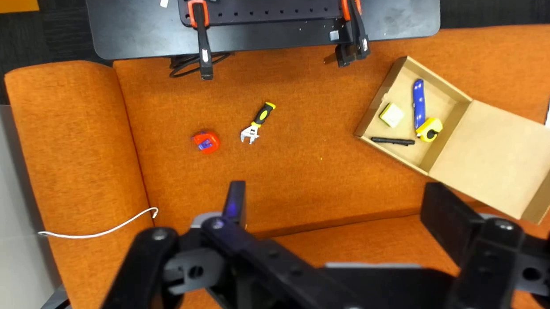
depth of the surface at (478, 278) 0.082 m.
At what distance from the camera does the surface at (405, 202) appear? 1.009 m.
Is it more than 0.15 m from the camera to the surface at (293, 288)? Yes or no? No.
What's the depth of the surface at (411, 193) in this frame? 1.007 m.
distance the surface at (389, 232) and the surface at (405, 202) 0.131 m.
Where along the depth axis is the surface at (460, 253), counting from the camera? 0.129 m.
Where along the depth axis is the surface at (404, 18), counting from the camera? 0.599 m.
